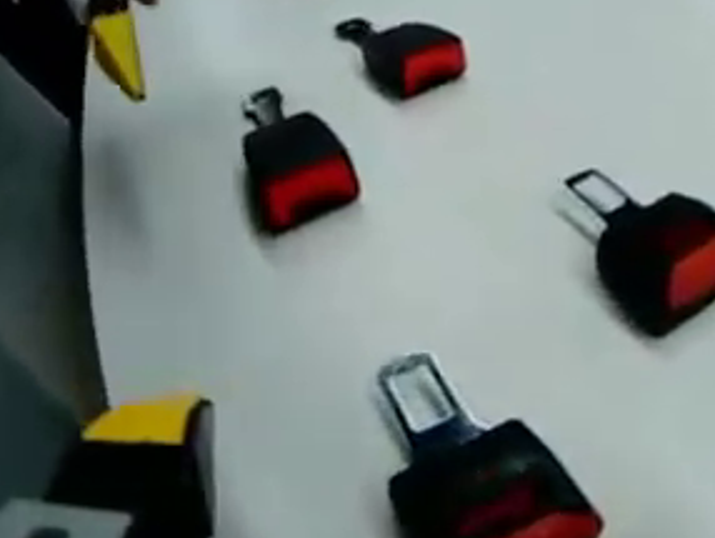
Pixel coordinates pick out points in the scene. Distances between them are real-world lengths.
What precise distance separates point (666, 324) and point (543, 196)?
3.61 inches

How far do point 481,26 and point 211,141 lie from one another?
227 millimetres

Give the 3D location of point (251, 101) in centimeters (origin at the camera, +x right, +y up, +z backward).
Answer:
(-7.7, 11.3, -35.1)

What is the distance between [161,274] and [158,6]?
0.551 m

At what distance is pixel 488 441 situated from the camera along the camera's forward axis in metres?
0.139

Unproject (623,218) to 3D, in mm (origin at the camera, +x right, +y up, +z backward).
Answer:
(103, 17, -186)

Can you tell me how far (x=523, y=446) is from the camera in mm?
133

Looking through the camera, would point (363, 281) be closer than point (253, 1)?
Yes

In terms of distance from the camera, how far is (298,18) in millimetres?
464

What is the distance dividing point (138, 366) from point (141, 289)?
0.048 meters

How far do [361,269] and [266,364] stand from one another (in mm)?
59

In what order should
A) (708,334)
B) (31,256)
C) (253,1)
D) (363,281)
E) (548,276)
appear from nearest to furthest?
1. (708,334)
2. (548,276)
3. (363,281)
4. (31,256)
5. (253,1)

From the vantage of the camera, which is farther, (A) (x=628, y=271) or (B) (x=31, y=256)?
(B) (x=31, y=256)

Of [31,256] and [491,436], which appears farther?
[31,256]

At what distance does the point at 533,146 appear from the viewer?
259mm

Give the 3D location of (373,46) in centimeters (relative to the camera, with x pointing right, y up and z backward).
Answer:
(0.8, 14.7, -33.0)

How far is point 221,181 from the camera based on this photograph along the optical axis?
11.71 inches

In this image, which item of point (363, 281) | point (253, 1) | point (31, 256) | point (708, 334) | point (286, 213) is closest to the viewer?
point (708, 334)

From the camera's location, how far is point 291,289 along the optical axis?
0.750 ft

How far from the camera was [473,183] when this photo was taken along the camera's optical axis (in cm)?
25.0

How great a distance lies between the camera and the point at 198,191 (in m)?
0.295

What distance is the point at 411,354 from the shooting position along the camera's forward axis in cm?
19.0

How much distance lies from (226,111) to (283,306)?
19.3 centimetres
